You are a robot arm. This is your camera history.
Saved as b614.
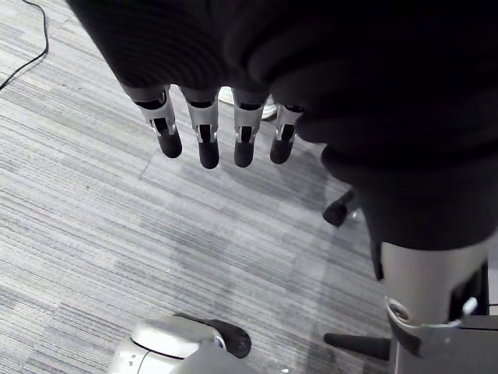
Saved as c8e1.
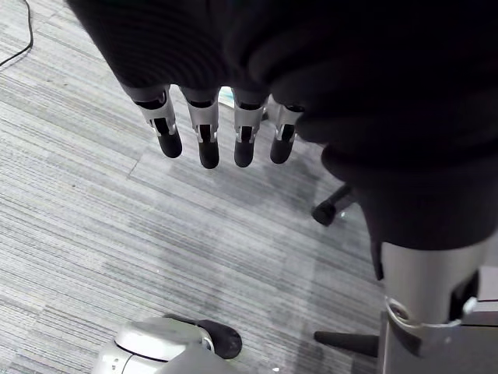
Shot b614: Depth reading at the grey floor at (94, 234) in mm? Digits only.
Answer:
554
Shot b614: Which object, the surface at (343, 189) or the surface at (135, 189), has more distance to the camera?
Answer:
surface at (343, 189)
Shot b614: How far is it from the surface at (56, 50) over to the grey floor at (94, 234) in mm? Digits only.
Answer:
615
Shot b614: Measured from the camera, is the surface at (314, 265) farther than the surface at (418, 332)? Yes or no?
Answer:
Yes.
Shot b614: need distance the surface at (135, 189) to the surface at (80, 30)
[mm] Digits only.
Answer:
616
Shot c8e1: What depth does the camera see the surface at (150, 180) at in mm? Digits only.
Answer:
626
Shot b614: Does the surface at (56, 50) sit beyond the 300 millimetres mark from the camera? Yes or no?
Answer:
Yes.
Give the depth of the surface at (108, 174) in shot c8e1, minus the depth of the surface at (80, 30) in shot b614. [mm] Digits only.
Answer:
-169
